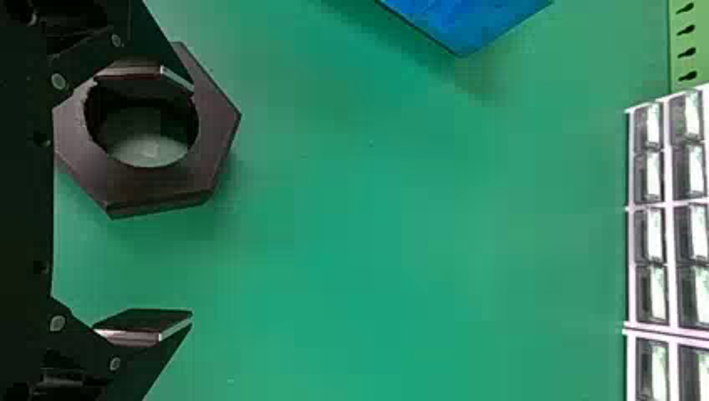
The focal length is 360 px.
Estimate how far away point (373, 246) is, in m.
0.295
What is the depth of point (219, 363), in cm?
22.7
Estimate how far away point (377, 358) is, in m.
0.283
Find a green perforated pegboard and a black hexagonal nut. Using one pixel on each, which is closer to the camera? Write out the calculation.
Green perforated pegboard: at (689, 44), depth ≈ 64.7 cm
Black hexagonal nut: at (134, 191), depth ≈ 17.4 cm
Compare the depths: 17.4 < 64.7
Closer to the camera: black hexagonal nut
